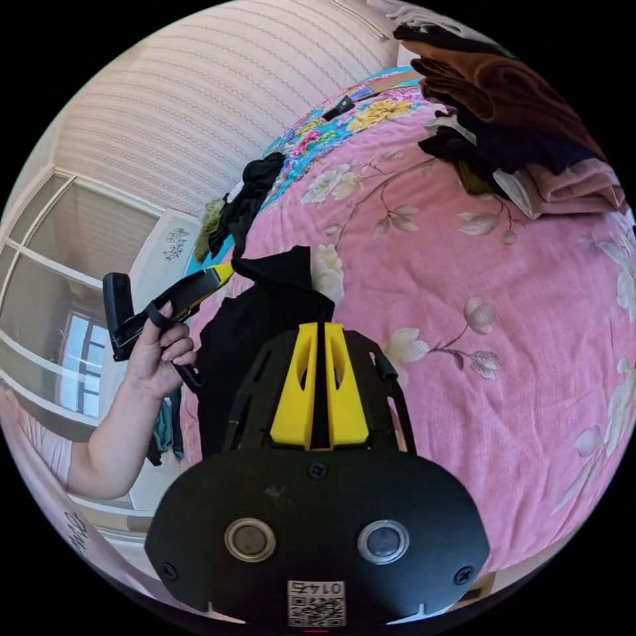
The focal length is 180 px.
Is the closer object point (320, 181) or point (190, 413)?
point (320, 181)

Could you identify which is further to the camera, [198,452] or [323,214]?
[198,452]

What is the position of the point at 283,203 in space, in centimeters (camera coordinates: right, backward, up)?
(-9.2, -41.8, 31.4)

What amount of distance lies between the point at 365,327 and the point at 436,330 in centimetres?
7.3

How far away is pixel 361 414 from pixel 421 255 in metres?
0.176

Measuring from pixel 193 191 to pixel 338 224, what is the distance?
1.784 meters

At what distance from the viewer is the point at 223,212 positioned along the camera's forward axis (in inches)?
32.02

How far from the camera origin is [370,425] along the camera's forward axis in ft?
0.200

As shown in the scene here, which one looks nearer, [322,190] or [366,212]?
[366,212]

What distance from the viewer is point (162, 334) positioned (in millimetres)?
173

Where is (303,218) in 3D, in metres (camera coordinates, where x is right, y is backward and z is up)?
(-0.030, -0.323, 0.205)

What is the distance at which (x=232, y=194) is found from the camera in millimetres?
852

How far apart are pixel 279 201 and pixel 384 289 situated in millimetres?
445

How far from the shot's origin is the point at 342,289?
22.7cm

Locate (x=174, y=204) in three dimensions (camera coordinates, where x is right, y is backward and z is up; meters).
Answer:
(-1.355, -1.195, 1.125)

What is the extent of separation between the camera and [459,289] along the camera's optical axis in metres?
0.138

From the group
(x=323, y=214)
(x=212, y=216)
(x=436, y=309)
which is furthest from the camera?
(x=212, y=216)

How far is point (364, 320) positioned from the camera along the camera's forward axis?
19.5 cm

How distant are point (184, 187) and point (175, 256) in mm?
649

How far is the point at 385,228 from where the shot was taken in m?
0.206

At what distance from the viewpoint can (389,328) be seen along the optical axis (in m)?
0.174

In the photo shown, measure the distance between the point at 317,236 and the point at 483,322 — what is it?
0.860 feet

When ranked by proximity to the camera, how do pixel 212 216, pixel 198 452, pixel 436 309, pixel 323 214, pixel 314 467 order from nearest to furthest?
pixel 314 467
pixel 436 309
pixel 323 214
pixel 198 452
pixel 212 216
